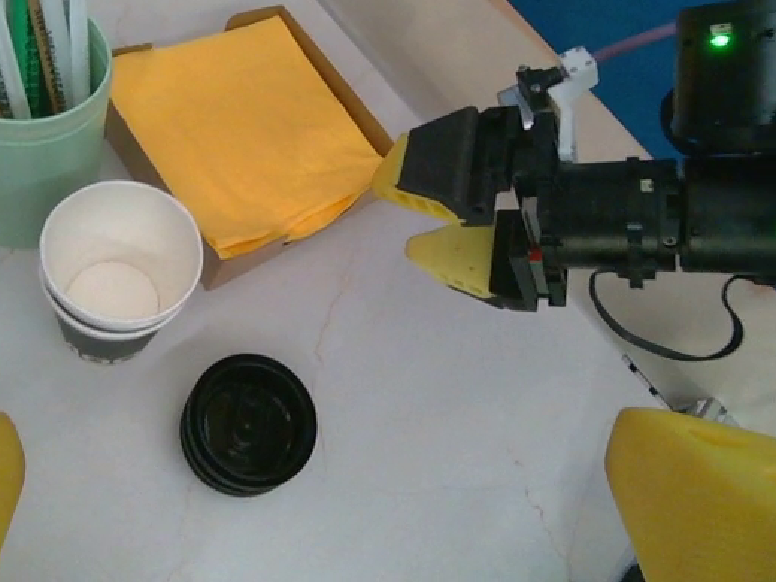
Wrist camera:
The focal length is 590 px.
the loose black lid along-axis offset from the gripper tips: 23.2 centimeters
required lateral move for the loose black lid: Left
